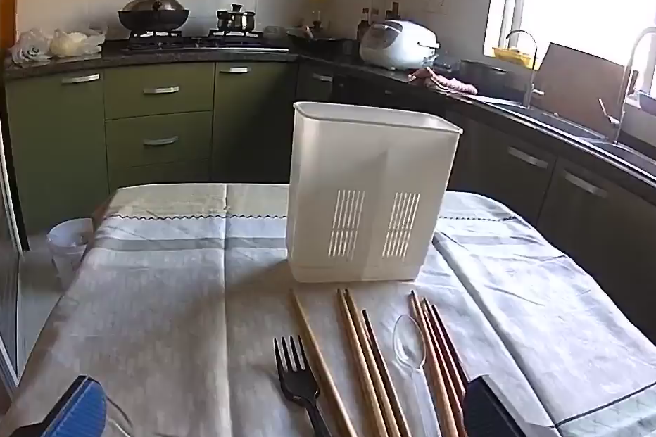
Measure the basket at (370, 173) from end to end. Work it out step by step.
Physical size ≈ 16.3 cm
Edge pixels: (368, 280), (378, 108)
Apparent size = √((378 - 368)² + (280 - 108)²) = 172 px
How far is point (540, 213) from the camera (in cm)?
96.8
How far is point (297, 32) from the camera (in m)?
1.907
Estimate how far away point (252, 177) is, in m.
2.045
